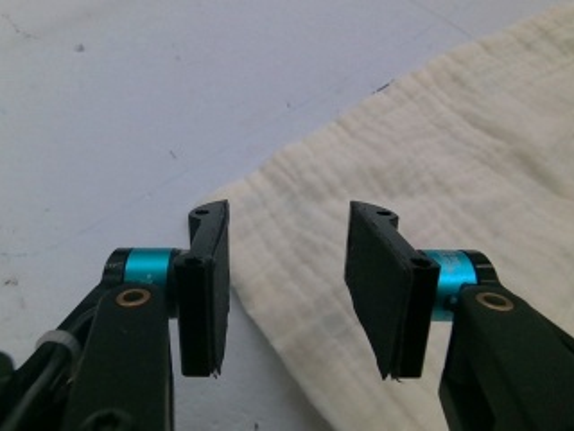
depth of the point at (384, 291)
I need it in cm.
8.6 cm.

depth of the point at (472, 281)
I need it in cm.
8.2 cm.

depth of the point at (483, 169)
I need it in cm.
19.0 cm.

